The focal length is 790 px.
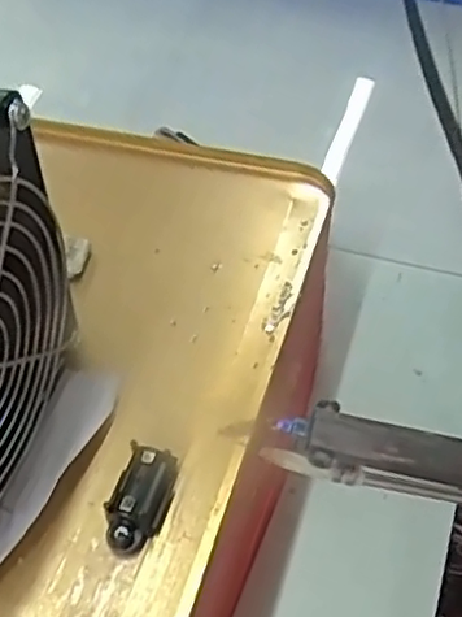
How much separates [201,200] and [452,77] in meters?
0.385

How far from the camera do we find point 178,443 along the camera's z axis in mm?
280

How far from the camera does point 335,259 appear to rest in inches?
15.94

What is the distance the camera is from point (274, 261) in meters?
0.332

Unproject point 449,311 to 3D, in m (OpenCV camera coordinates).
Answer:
(0.103, 0.001, 0.392)

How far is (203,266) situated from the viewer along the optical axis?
333mm

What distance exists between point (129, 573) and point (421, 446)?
0.334 ft

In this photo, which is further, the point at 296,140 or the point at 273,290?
the point at 296,140

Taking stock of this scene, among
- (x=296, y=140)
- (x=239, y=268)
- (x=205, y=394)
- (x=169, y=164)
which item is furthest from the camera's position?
(x=296, y=140)

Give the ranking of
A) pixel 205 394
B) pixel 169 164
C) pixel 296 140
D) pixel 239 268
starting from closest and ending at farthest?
1. pixel 205 394
2. pixel 239 268
3. pixel 169 164
4. pixel 296 140

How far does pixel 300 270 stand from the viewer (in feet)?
1.082

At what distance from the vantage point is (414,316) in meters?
0.390

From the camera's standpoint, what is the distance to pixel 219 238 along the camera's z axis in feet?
1.114

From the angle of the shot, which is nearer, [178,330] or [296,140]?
[178,330]

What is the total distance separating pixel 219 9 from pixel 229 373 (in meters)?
0.441

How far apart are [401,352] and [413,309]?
0.025 metres

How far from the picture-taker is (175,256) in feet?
1.103

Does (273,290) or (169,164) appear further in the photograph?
(169,164)

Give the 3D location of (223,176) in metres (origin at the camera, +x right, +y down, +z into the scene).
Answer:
(-0.004, -0.061, 0.368)

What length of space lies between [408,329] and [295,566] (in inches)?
5.42

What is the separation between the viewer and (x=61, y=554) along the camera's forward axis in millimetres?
255

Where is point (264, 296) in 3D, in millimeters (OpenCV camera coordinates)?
(12, -5, 321)

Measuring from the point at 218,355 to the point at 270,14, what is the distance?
0.401 meters
